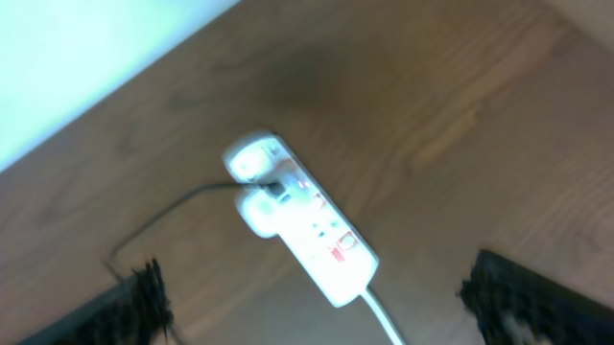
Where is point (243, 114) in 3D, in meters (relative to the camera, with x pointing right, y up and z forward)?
(-0.082, 0.076, 0.418)

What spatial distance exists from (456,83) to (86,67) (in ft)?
1.577

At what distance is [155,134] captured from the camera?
0.426 meters

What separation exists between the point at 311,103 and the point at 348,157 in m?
0.089

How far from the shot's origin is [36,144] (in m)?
0.443

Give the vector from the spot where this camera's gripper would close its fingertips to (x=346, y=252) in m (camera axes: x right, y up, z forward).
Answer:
(0.046, -0.053, 0.241)

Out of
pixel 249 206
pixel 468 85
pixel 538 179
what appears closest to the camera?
pixel 249 206

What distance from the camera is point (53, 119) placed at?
434 mm

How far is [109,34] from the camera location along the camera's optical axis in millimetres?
389

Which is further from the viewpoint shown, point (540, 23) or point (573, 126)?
point (540, 23)

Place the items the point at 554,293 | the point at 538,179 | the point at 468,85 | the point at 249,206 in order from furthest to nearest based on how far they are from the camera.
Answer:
the point at 468,85, the point at 538,179, the point at 249,206, the point at 554,293

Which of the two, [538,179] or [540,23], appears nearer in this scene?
[538,179]

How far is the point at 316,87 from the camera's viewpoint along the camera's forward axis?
1.368ft

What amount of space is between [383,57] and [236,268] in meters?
0.330

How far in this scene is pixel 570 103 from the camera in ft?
1.223

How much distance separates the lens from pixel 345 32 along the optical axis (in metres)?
0.432

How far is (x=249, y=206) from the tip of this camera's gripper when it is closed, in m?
0.238

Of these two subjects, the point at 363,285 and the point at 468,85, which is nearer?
the point at 363,285

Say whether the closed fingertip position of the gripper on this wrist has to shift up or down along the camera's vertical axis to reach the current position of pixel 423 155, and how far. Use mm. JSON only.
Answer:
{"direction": "up", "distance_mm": 54}

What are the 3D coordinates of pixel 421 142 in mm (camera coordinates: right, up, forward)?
(145, 36, 382)

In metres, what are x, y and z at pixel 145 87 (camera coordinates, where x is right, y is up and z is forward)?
(-0.229, 0.121, 0.447)

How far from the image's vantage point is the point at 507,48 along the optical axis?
40.0 cm

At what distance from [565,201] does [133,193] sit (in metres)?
0.522

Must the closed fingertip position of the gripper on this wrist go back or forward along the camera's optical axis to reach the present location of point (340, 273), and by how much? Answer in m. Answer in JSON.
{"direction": "forward", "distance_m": 0.235}

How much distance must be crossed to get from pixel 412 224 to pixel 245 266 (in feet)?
0.661

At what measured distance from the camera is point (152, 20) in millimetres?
410

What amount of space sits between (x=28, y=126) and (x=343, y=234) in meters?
0.444
